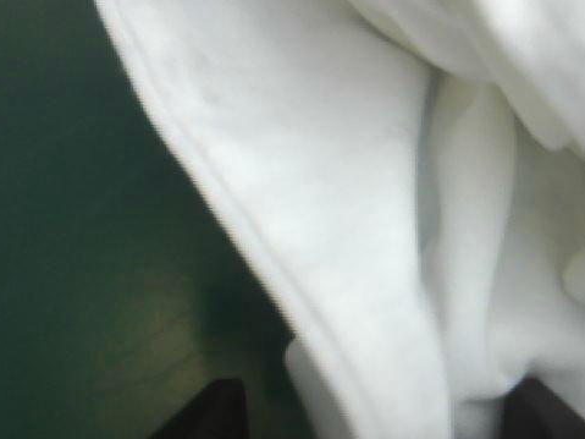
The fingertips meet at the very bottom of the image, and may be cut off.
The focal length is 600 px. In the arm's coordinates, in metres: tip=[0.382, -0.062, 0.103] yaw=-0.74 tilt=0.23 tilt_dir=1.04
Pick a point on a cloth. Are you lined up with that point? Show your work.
Cloth: pixel (478, 195)
Going straight down, the gripper lands at: (383, 394)
Error right in the image ≈ 0.021 m
Error up in the image ≈ 0.044 m
Image right, in the arm's axes = (cos(yaw), sin(yaw)) = (cos(-0.74), sin(-0.74)) = (0.738, -0.674)
Image up, in the arm's axes = (-sin(yaw), cos(yaw)) = (0.674, 0.738)
Move = error right * image right + error up * image up = 0.021 * (0.738, -0.674) + 0.044 * (0.674, 0.738) = (0.045, 0.018) m
Goal = tip + move = (0.382, -0.062) + (0.045, 0.018) = (0.427, -0.044) m
Distance to move = sqrt(0.045^2 + 0.018^2) = 0.048 m
Lined up (within 0.02 m)? 0.048 >= 0.02, so no
